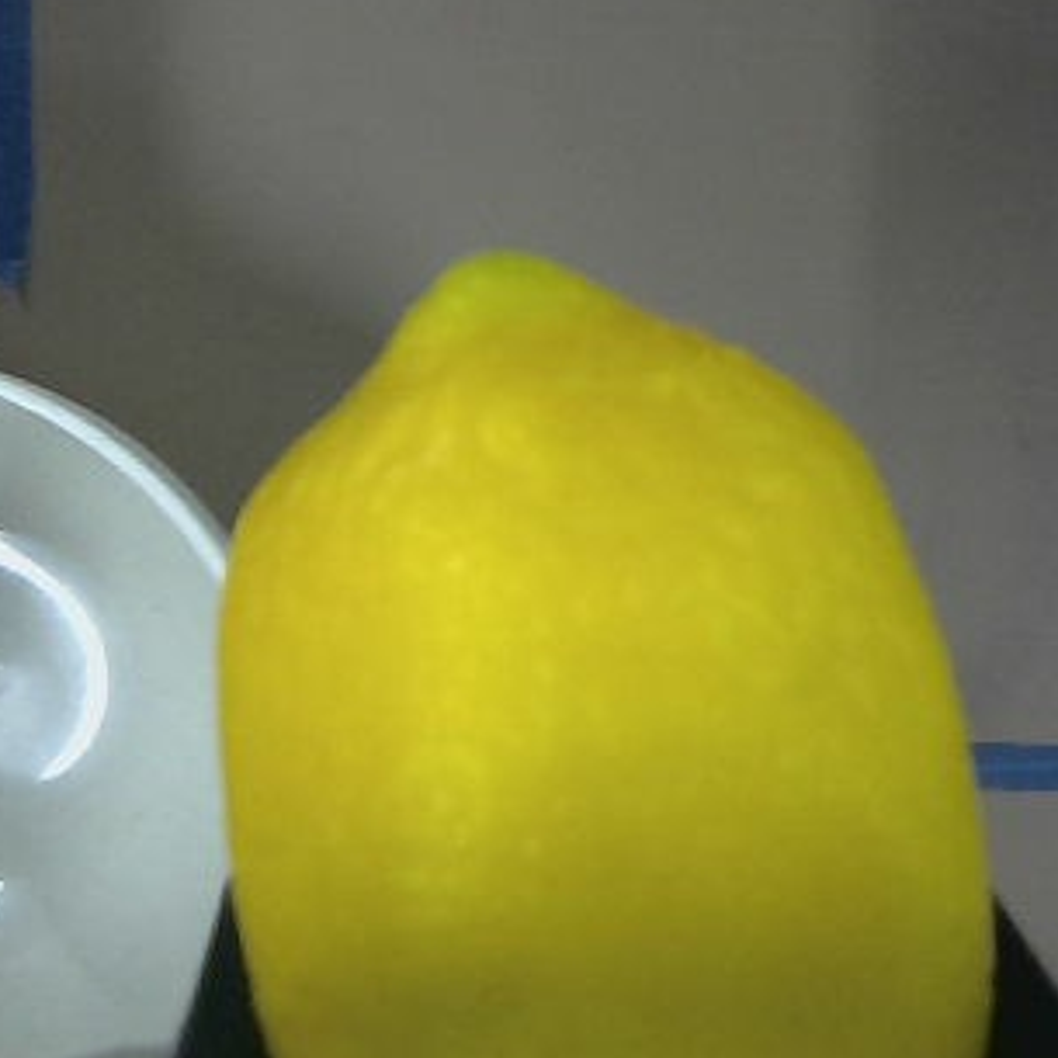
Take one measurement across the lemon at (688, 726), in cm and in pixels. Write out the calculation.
Actual size ≈ 6.8 cm
Edges: (223, 726), (962, 726)
Size in the image = 962 - 223 = 739 px
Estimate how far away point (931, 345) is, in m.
0.33
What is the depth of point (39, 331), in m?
0.34
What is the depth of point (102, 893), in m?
0.35
